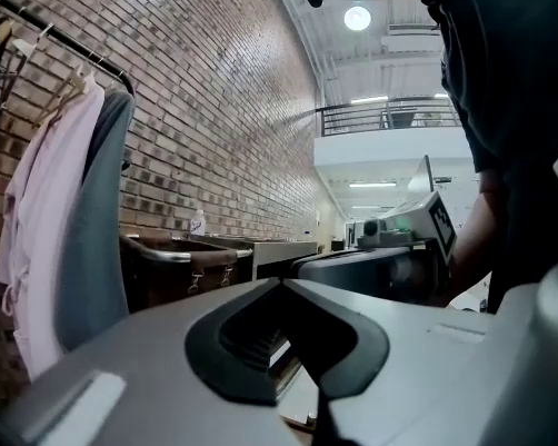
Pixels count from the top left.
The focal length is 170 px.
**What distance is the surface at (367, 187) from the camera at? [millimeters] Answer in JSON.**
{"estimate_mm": 4114}

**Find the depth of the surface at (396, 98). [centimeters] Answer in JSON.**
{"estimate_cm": 257.5}

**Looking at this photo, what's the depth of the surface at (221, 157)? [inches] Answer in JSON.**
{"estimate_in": 39.3}

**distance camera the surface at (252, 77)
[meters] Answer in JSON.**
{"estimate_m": 1.191}

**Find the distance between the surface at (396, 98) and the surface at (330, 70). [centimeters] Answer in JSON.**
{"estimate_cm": 211.7}

